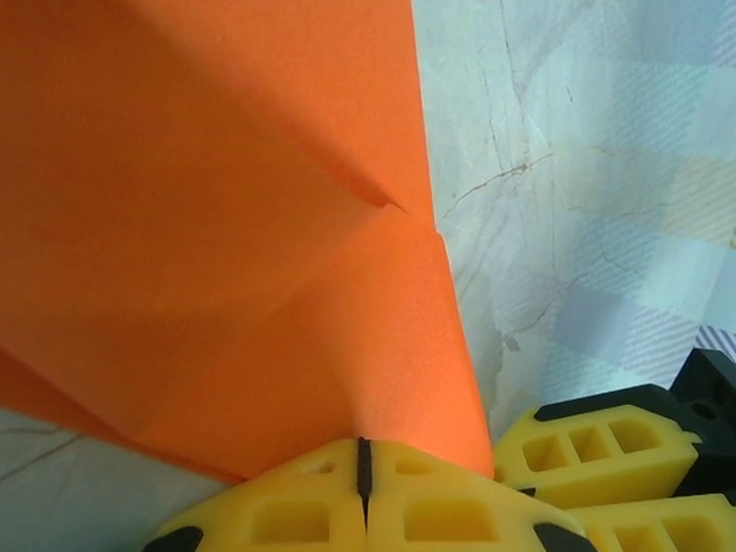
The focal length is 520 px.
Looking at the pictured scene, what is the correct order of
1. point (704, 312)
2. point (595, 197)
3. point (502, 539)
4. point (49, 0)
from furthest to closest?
1. point (704, 312)
2. point (595, 197)
3. point (502, 539)
4. point (49, 0)

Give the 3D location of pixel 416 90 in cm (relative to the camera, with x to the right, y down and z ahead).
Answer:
(0.7, -2.7, 7.5)

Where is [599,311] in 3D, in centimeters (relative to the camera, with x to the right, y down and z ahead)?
(8.9, 1.4, 20.2)

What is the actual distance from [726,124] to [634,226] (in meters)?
0.144

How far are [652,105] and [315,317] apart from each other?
6.18 inches

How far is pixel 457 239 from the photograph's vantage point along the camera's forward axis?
101 mm

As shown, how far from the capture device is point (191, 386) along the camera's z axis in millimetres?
62

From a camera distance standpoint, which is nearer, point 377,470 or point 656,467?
point 377,470

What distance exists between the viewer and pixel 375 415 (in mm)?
91

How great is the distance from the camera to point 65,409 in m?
0.052

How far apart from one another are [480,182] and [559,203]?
45 mm

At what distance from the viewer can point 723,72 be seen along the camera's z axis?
244 millimetres

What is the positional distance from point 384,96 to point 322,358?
0.038 meters

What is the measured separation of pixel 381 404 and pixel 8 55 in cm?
7.1

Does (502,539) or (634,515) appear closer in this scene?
(502,539)

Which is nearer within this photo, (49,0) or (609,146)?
(49,0)

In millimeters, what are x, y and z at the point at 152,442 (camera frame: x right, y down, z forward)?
(-25, 20, 61)

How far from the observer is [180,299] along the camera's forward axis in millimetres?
57

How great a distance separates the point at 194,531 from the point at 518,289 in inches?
3.77

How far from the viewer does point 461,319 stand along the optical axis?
113mm

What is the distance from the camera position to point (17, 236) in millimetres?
44

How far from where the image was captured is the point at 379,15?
6.6 centimetres

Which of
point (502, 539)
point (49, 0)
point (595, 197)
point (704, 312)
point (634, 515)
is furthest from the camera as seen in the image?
point (704, 312)
